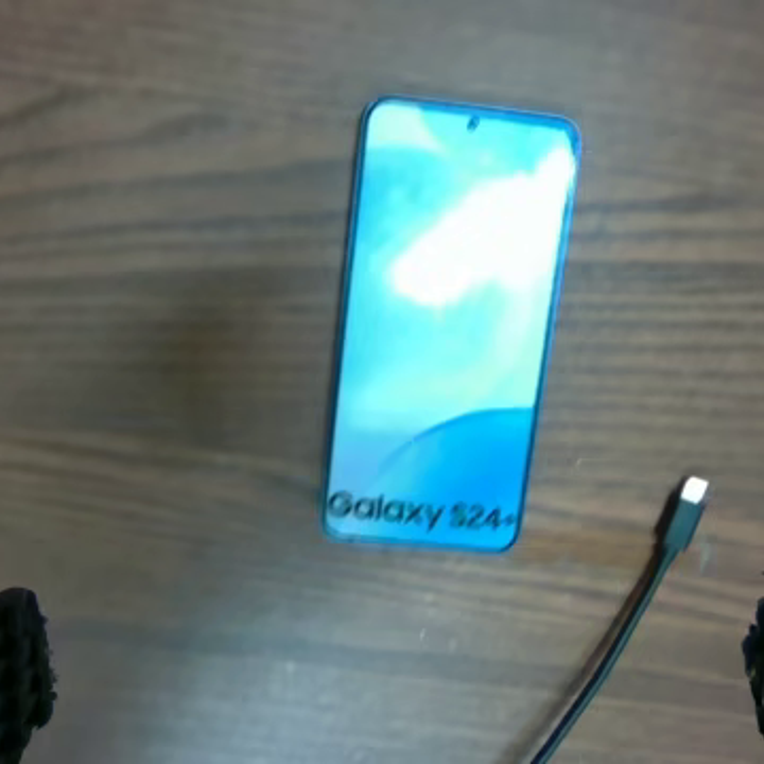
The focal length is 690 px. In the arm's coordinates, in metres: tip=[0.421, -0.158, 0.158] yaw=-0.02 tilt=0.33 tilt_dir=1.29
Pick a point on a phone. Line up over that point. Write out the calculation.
Phone: pixel (446, 325)
Spot straight below the gripper: (338, 418)
Error right in the picture ≈ 0.038 m
Error up in the picture ≈ 0.034 m
Picture right, in the arm's axes = (cos(yaw), sin(yaw)) = (cos(-0.02), sin(-0.02)) = (1.000, -0.020)
Picture up, in the arm's axes = (-sin(yaw), cos(yaw)) = (0.020, 1.000)
Move = error right × picture right + error up × picture up = 0.038 × (1.000, -0.020) + 0.034 × (0.020, 1.000) = (0.039, 0.033) m
Goal = tip + move = (0.421, -0.158) + (0.039, 0.033) = (0.460, -0.125) m
Distance to move = √(0.039² + 0.033²) = 0.051 m
Lined up to begin with (within 0.02 m)? 0.051 ≥ 0.02, so no
